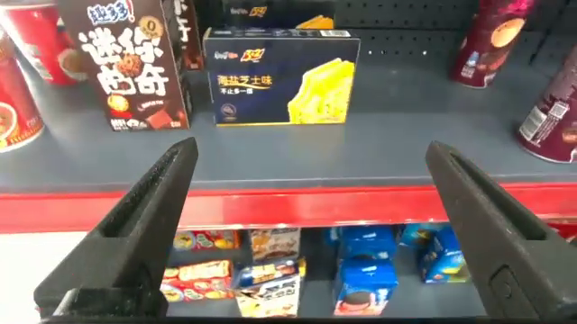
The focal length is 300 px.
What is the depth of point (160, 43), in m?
0.28
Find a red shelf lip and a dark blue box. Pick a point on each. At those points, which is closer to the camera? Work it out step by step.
Red shelf lip: at (288, 202), depth ≈ 28.8 cm
Dark blue box: at (281, 76), depth ≈ 31.8 cm
Compare the depths: 28.8 < 31.8
Closer to the camera: red shelf lip
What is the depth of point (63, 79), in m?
0.39
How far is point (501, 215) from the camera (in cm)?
8.4
